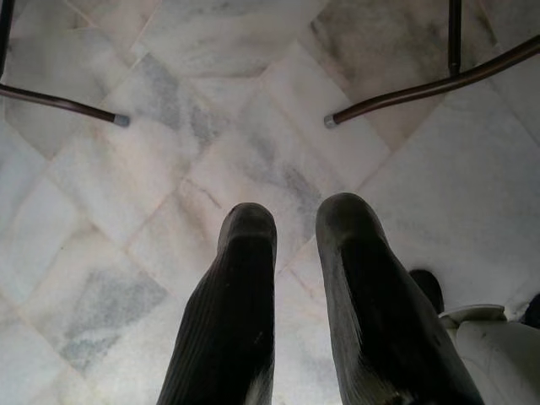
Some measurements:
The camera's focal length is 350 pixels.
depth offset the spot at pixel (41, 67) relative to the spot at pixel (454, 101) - 16 cm.
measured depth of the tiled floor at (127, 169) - 75 cm.
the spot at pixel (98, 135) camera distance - 78 cm.
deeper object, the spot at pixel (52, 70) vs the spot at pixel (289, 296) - The spot at pixel (52, 70).
